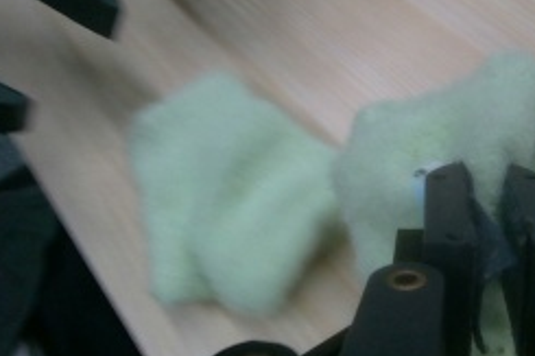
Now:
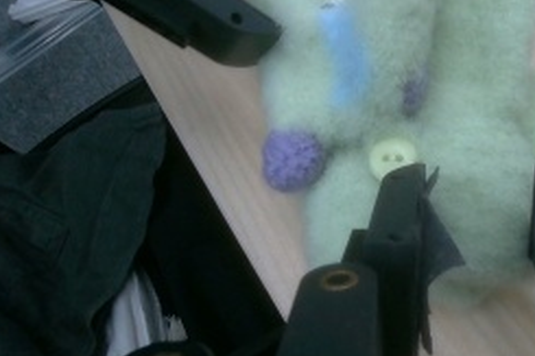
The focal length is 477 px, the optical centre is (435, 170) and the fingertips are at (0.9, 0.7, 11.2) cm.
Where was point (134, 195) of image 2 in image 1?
[23, 268]
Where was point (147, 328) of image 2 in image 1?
out of view
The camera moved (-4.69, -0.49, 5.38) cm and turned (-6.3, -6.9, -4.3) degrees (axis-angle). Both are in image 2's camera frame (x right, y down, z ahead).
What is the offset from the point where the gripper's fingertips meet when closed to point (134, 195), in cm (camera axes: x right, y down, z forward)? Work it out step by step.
Same point in image 1: (23, 268)
Lens distortion: small, but the shift is too small to rely on once the turn is undone
Depth ≈ 25.5 cm
Right of the camera ≈ -16.3 cm
Down from the camera ≈ 1.4 cm
Offset = (right, down, depth) - fingertips = (-16.3, 1.4, 25.5) - (0.9, 0.7, 11.2) = (-17.2, 0.7, 14.3) cm
Between the fingers? no
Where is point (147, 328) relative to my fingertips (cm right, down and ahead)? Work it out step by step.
Same point in image 1: out of view, so can't triangulate
Depth ≈ 23.4 cm
Right of the camera ≈ -14.3 cm
Down from the camera ≈ 7.9 cm
Offset = (right, down, depth) - fingertips = (-14.3, 7.9, 23.4) - (0.9, 0.7, 11.2) = (-15.2, 7.2, 12.2) cm
Between the fingers? no
